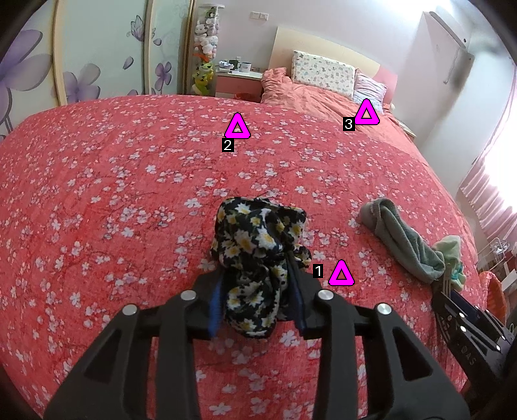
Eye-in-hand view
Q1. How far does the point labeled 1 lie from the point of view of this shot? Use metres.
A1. 0.140 m.

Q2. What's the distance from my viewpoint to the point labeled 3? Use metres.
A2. 1.437 m.

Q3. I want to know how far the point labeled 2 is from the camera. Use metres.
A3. 0.248 m.

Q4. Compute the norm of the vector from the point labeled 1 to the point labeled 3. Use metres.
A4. 1.854 m.

